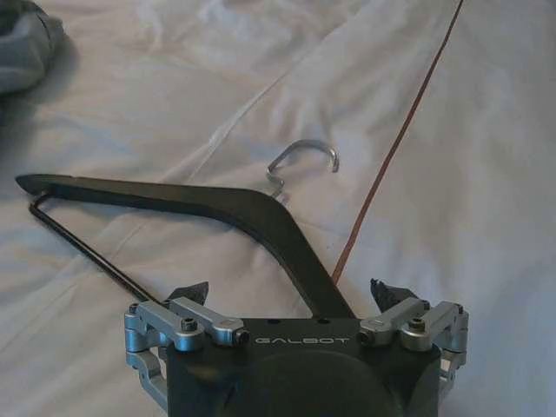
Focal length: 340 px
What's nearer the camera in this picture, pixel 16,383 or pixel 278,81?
It's pixel 16,383.
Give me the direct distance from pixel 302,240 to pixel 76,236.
roughly 19.5 cm
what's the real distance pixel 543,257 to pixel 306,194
Estimated: 19.8 cm.
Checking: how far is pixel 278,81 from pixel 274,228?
It's about 24.5 cm.
